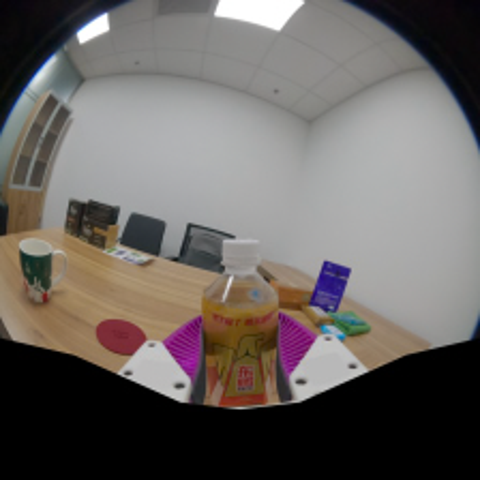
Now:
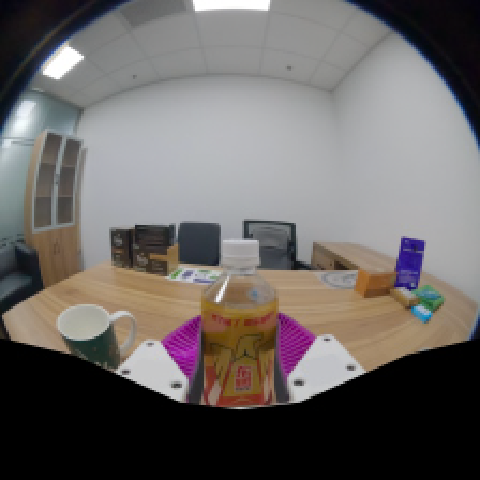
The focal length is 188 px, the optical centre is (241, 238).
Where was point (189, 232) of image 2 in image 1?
[137, 222]
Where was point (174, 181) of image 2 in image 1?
[136, 172]
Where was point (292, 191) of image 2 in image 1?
[241, 207]
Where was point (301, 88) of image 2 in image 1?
[280, 113]
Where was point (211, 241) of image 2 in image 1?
[155, 234]
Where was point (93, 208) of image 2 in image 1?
[61, 180]
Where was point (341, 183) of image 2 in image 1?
[292, 208]
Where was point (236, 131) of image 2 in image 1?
[205, 139]
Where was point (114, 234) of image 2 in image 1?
[71, 204]
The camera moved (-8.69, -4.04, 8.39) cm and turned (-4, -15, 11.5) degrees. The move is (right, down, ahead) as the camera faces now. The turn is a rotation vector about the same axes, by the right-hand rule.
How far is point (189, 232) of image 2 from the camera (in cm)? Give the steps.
In image 1: (137, 222)
Lens distortion: too large to triangulate
Depth ~ 157.3 cm
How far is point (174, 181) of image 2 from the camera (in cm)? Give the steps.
In image 1: (136, 172)
Lens distortion: too large to triangulate
Depth ~ 166.8 cm
